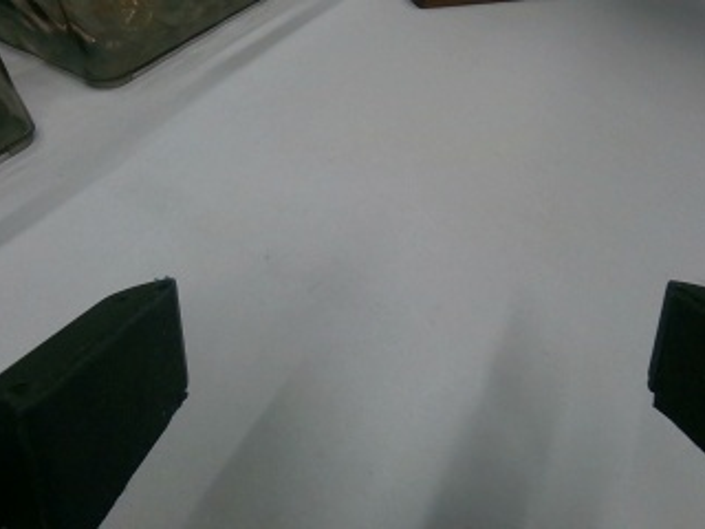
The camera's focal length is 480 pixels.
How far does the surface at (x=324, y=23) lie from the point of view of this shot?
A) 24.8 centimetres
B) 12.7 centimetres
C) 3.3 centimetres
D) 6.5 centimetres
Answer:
A) 24.8 centimetres
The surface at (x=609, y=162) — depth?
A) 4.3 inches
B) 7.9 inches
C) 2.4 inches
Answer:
B) 7.9 inches
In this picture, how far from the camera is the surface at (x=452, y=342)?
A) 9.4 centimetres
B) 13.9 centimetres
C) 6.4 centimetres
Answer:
B) 13.9 centimetres
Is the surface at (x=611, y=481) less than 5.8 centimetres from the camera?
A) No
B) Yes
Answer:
A) No
